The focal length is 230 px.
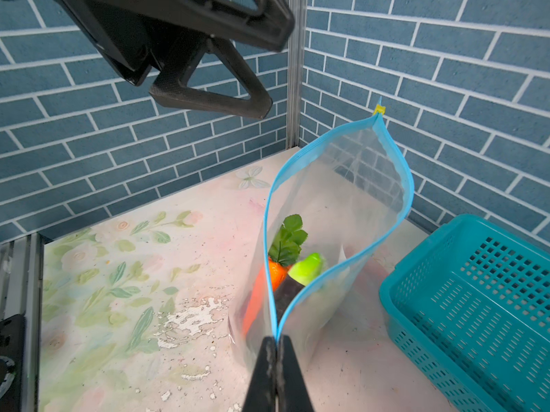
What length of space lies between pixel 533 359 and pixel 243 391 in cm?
42.9

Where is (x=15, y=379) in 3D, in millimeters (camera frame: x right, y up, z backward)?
(-365, -227, -313)

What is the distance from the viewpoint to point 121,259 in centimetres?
46.9

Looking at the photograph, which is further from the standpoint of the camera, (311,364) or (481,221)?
(481,221)

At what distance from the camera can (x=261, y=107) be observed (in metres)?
0.150

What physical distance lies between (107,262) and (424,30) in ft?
2.365

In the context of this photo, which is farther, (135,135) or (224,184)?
(224,184)

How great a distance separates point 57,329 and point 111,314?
8.1cm

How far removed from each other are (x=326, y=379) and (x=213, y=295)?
8.65 inches

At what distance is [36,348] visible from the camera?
1.153 ft

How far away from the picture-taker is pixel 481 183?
428 millimetres

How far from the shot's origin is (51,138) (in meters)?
0.457

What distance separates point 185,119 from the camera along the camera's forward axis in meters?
0.593

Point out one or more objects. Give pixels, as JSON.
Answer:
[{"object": "zipper", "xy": [289, 163]}]

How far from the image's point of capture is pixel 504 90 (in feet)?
1.193

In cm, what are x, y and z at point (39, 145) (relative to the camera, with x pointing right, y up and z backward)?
(-45.7, 10.9, -45.2)

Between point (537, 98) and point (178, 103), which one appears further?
point (537, 98)

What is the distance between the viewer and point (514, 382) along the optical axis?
1.035ft
